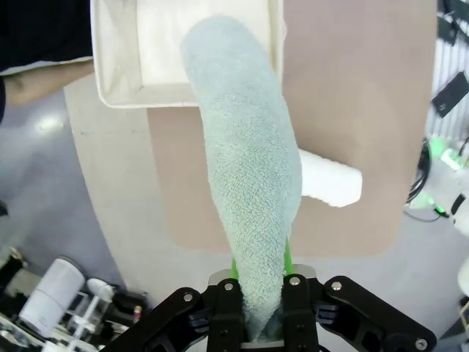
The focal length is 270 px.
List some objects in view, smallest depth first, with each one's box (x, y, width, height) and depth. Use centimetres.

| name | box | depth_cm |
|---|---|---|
| white fabric basket | [91, 0, 195, 109] | 41.5 |
| white rolled towel | [299, 150, 64, 57] | 46.9 |
| black coiled cable | [406, 139, 25, 65] | 60.7 |
| white cylindrical container | [20, 258, 65, 79] | 180.9 |

